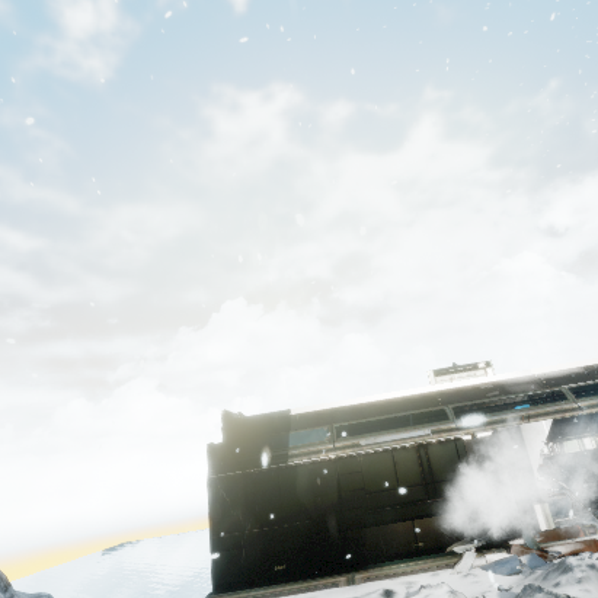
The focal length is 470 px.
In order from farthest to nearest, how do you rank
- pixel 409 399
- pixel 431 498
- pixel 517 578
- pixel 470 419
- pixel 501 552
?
pixel 409 399, pixel 470 419, pixel 431 498, pixel 501 552, pixel 517 578

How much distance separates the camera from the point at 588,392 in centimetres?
1840

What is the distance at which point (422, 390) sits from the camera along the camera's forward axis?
54.1 ft

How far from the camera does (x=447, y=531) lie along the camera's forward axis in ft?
40.2

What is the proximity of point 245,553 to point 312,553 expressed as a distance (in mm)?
1762

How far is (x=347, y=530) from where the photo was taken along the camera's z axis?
12598 mm

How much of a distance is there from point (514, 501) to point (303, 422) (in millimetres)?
6724

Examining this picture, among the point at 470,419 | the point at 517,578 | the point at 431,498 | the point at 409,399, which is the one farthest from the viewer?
the point at 409,399

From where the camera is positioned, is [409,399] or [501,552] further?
[409,399]

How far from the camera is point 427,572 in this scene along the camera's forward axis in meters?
11.4

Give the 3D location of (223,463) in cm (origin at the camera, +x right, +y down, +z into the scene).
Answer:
(-213, 482, 1409)

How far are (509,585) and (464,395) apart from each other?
22.2ft

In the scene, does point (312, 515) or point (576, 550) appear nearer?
point (576, 550)

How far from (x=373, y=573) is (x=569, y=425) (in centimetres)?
1343

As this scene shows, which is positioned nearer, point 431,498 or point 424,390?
point 431,498

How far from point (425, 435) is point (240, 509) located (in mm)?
5502

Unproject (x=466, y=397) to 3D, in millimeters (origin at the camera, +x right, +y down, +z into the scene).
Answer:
(5649, 3340, 15430)

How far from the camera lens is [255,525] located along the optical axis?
1293 centimetres

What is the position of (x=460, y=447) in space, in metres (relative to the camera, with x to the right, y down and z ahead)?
(4.51, 4.12, 12.85)

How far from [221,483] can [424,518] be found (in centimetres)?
553

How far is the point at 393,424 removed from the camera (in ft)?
61.3

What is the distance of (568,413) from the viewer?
514 inches

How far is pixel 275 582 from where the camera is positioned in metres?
12.2
